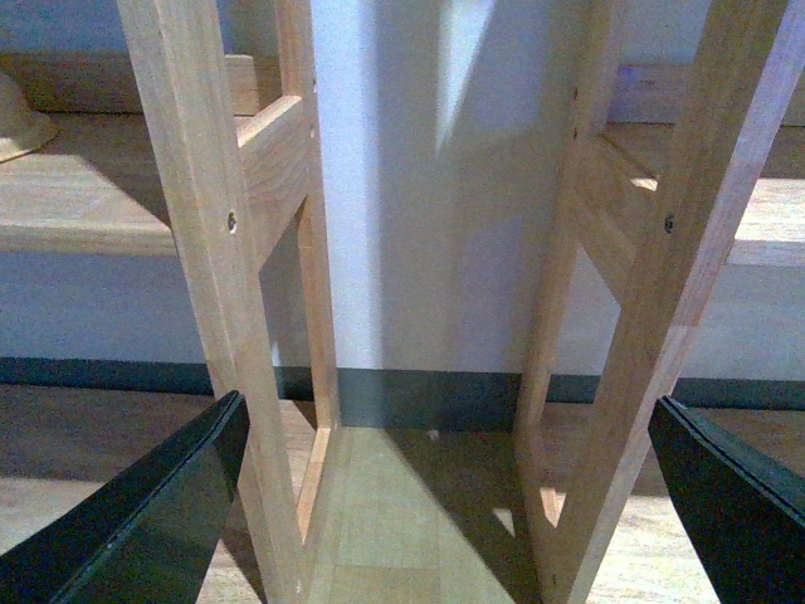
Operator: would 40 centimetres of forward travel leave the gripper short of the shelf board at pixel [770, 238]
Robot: no
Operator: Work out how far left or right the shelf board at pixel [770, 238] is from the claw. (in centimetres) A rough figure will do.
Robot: 20 centimetres to the right
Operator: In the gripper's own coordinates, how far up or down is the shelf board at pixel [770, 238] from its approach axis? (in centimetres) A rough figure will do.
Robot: 4 centimetres down
